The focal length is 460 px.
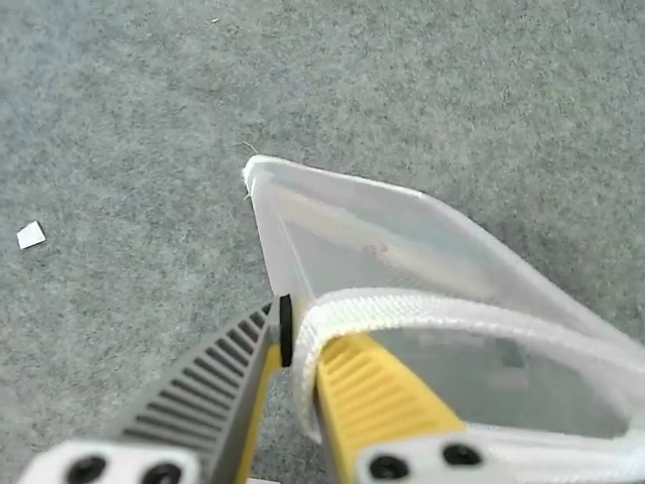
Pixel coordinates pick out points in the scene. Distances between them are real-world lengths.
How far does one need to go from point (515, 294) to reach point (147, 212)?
0.251 meters

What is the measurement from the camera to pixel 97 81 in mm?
298

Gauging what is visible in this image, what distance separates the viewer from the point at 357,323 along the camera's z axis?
11.6 centimetres

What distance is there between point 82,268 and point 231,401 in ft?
0.739

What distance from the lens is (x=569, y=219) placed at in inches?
12.85

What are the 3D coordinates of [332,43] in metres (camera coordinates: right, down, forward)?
(0.015, -0.135, 0.324)

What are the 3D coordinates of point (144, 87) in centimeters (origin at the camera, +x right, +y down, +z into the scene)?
(-10.9, -9.7, 30.1)

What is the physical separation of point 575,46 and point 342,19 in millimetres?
182

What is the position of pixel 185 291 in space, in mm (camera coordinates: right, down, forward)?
(-77, 35, 284)

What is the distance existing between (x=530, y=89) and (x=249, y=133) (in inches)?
8.26

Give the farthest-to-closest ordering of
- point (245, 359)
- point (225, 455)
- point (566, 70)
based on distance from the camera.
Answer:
1. point (566, 70)
2. point (245, 359)
3. point (225, 455)

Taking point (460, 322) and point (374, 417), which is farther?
point (460, 322)

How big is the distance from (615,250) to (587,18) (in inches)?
7.17

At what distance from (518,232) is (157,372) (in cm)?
25.4

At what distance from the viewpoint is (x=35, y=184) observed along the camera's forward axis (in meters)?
0.283

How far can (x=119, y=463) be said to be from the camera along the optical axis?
69 mm

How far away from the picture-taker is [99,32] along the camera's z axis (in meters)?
0.303

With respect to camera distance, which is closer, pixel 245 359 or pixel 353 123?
pixel 245 359

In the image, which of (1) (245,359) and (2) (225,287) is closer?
(1) (245,359)

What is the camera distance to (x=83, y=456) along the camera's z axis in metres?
0.070

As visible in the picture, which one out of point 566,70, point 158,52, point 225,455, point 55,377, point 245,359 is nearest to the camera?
point 225,455

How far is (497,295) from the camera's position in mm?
312

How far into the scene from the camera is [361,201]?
1.002ft
